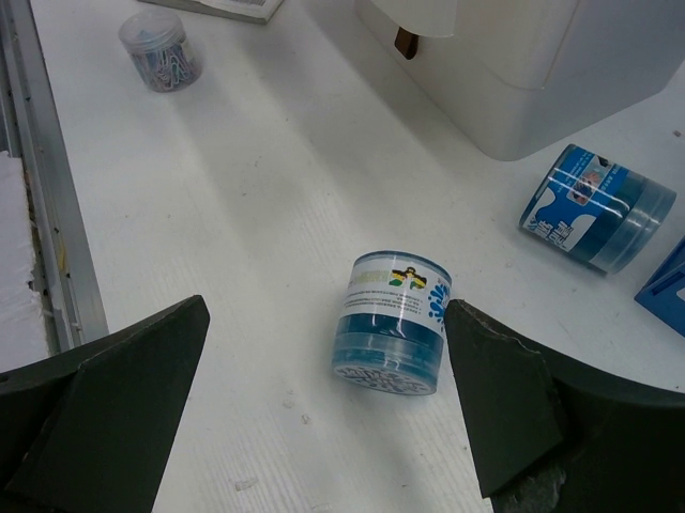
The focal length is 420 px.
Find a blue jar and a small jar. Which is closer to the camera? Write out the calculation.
Blue jar: at (595, 208), depth ≈ 25.8 cm
Small jar: at (153, 37), depth ≈ 38.8 cm
Compare the depths: 25.8 < 38.8
Closer: blue jar
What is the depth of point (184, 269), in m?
0.329
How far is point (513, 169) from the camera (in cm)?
34.7
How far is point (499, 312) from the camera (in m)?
0.292
